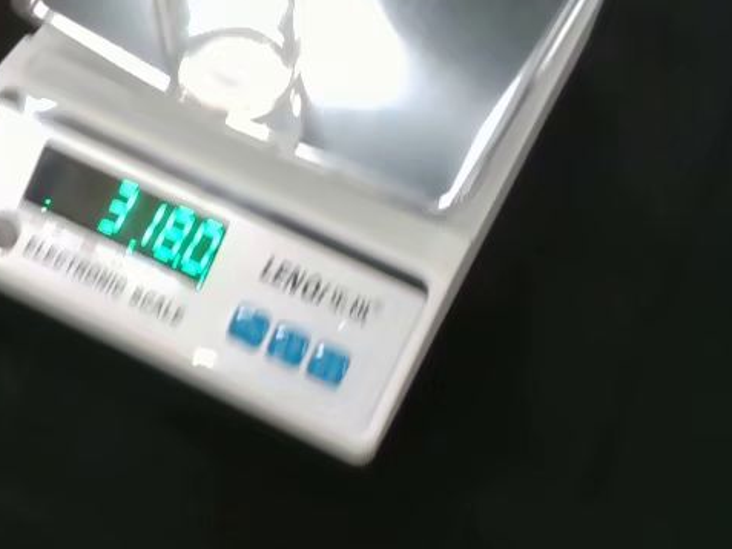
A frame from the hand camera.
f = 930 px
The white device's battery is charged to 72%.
1. If you measured from the camera, would the spot at (206, 292) or the spot at (709, 101) be closer?
the spot at (206, 292)
2. How far off is the spot at (13, 402) from the electronic balance near (272, 177)? [cm] No need to be exact.
13 cm
3. Between the spot at (697, 356) and the spot at (98, 46), which is further from where the shot was taken?
the spot at (697, 356)
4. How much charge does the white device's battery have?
72%
5. So how far away from us is the electronic balance near (272, 177) in this picture? [cm] No need to be exact.
34 cm
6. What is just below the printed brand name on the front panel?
Three blue buttons
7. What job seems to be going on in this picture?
Weighing something
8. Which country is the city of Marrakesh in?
Marrakesh is in Morocco.
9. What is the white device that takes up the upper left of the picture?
It is an electronic scale.
